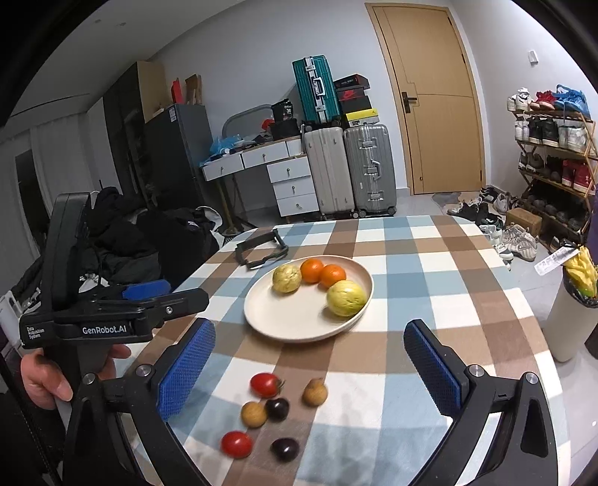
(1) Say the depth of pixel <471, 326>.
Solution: From where the picture was taken, pixel <471, 326> is about 24.8 centimetres away.
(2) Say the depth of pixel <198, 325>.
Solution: From where the picture was taken, pixel <198, 325> is about 9.8 centimetres away.
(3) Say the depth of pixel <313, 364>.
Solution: From where the picture was taken, pixel <313, 364> is about 26.9 centimetres away.
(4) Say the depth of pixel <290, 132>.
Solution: From where the picture was taken, pixel <290, 132> is about 186.9 centimetres away.
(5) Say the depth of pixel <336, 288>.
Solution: From where the picture was taken, pixel <336, 288> is about 31.3 centimetres away.
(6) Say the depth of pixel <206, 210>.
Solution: From where the picture was taken, pixel <206, 210> is about 121.4 centimetres away.
